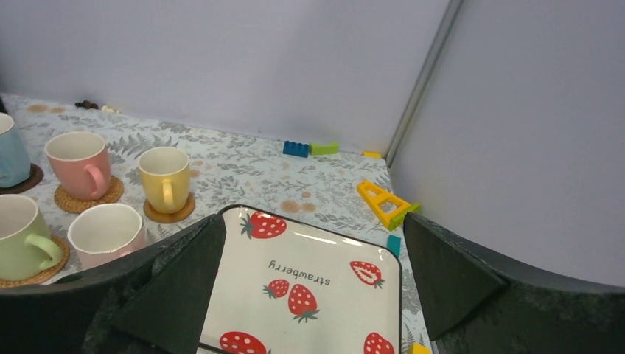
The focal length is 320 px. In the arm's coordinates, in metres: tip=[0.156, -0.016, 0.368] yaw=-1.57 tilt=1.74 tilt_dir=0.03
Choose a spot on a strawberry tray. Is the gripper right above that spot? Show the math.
Strawberry tray: pixel (306, 295)
Going straight down, the gripper lands: below the picture
Error right in the picture: about 0.054 m
Error up in the picture: about 0.174 m
Picture right, in the arm's axes = (cos(yaw), sin(yaw)) = (cos(-1.57), sin(-1.57)) = (0.001, -1.000)
Picture up, in the arm's axes = (-sin(yaw), cos(yaw)) = (1.000, 0.001)
Move = error right * picture right + error up * picture up = 0.054 * (0.001, -1.000) + 0.174 * (1.000, 0.001) = (0.174, -0.054) m
Target = tip + move = (0.156, -0.016) + (0.174, -0.054) = (0.330, -0.070) m
Distance to move = sqrt(0.174^2 + (-0.054)^2) = 0.182 m
Lined up (within 0.02 m)? 0.182 >= 0.02, so no
